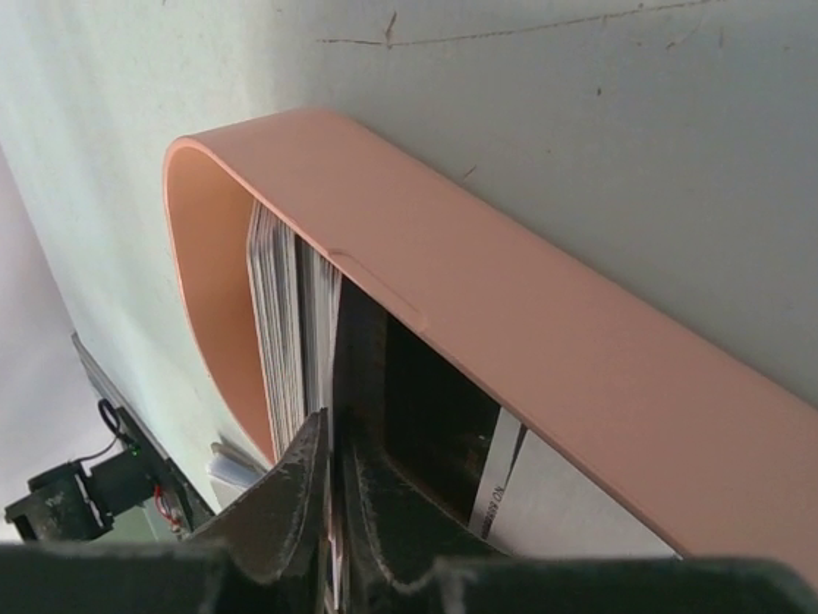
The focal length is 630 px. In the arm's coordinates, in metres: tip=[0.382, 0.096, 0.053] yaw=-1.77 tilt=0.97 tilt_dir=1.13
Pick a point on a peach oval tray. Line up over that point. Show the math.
Peach oval tray: pixel (735, 469)
Where the gripper would land: (402, 388)
Error right in the image ≈ 0.072 m
Error up in the image ≈ 0.040 m (measured parallel to the ground, though from here the point appears below the landing spot)
Image right, in the arm's axes = (cos(yaw), sin(yaw)) = (cos(-1.77), sin(-1.77)) = (-0.198, -0.980)
Image up, in the arm's axes = (-sin(yaw), cos(yaw)) = (0.980, -0.198)
Move = error right × image right + error up × image up = 0.072 × (-0.198, -0.980) + 0.040 × (0.980, -0.198) = (0.025, -0.078) m
New position = tip + move = (0.382, 0.096) + (0.025, -0.078) = (0.407, 0.018) m
Distance to move = √(0.025² + (-0.078)²) = 0.082 m
Lined up already (within 0.02 m)? 0.082 ≥ 0.02, so no
